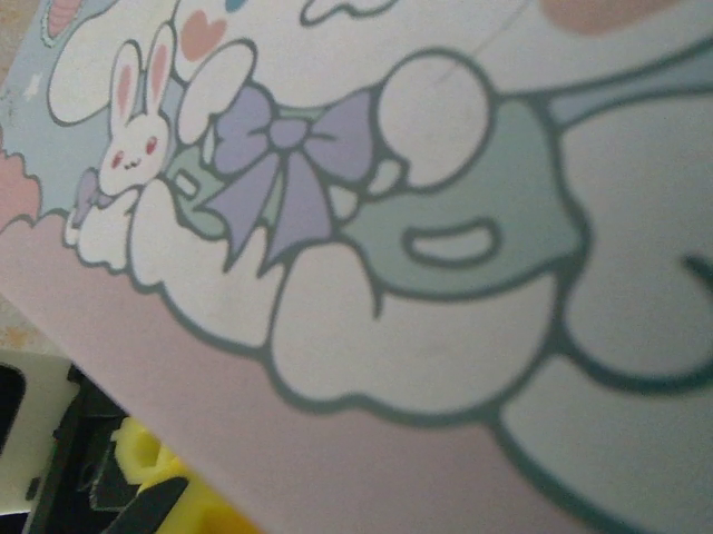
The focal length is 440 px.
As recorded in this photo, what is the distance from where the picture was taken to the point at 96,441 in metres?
0.143

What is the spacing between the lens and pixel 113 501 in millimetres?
127

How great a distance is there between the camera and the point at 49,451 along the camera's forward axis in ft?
0.488

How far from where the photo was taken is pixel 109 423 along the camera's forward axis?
14.3 centimetres

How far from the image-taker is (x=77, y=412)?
146 millimetres

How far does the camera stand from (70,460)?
13.9cm

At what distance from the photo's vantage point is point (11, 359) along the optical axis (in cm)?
13.1

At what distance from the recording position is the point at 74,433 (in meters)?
0.142

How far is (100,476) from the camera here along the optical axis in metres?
0.133
